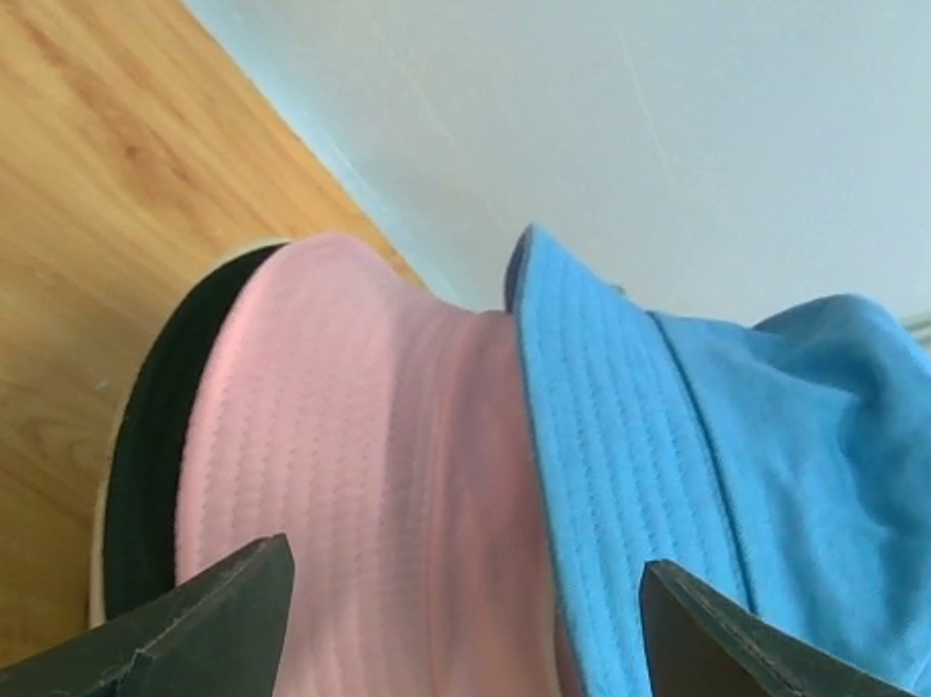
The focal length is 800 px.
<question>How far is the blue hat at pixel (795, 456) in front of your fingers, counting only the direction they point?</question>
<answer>50 millimeters</answer>
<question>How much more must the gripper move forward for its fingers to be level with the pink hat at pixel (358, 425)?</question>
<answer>63 millimeters</answer>
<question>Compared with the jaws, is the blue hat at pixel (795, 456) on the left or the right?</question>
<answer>right</answer>
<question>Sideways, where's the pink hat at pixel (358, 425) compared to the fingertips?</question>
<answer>30 millimeters to the left</answer>
